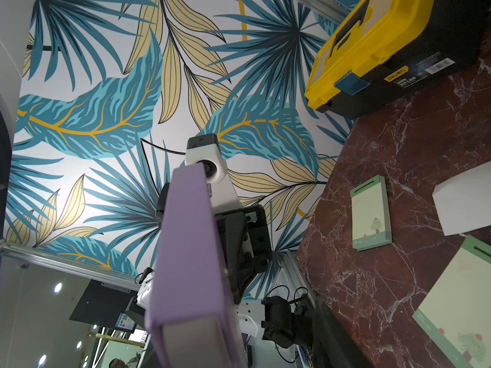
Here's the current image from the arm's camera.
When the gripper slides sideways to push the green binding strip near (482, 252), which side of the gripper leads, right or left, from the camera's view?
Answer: right
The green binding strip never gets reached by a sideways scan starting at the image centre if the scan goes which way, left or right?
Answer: left
